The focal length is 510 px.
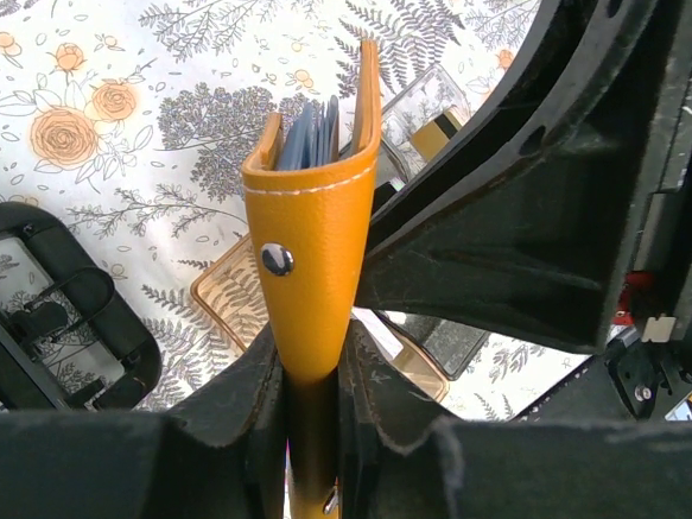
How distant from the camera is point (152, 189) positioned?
0.339m

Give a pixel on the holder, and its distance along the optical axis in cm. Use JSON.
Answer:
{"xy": [317, 230], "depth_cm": 8.6}

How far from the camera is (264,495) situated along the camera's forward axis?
0.067 meters

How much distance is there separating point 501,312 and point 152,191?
0.853 feet

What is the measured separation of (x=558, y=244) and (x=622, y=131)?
0.037 metres

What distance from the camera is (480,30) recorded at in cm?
48.5

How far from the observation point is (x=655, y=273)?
0.466 ft

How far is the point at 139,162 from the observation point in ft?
1.112

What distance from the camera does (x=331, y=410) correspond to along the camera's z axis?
0.109m

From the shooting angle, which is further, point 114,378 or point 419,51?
point 419,51

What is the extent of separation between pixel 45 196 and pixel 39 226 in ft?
0.104

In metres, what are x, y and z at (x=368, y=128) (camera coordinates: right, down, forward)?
(0.004, -0.024, 0.093)

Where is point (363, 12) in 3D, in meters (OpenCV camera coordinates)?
(0.014, -0.209, 0.434)

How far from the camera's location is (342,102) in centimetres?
41.2

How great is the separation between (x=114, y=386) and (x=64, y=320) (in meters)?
0.048

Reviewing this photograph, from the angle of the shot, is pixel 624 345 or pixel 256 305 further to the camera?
pixel 624 345

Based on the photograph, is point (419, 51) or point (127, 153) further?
point (419, 51)

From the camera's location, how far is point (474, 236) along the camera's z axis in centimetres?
15.1
